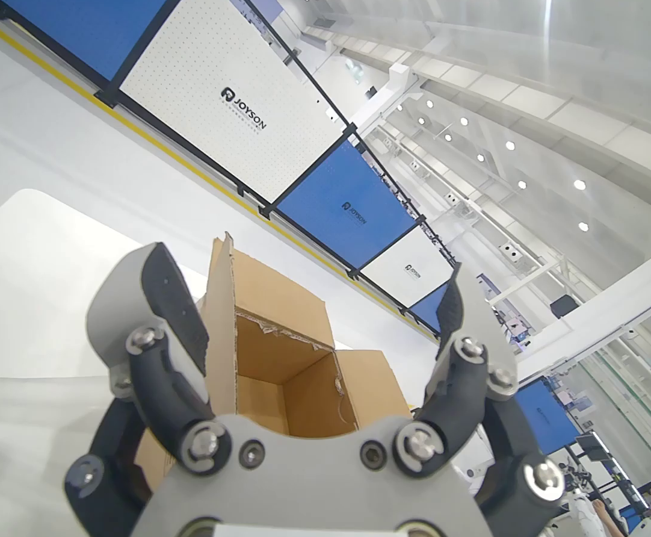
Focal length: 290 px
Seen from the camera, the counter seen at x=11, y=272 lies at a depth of 0.36 meters.
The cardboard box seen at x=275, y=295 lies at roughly 0.54 meters from the camera.
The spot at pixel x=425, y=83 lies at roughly 7.31 meters from the camera.
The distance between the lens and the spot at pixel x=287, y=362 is 0.59 meters.
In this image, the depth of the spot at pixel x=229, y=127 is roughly 2.17 meters.
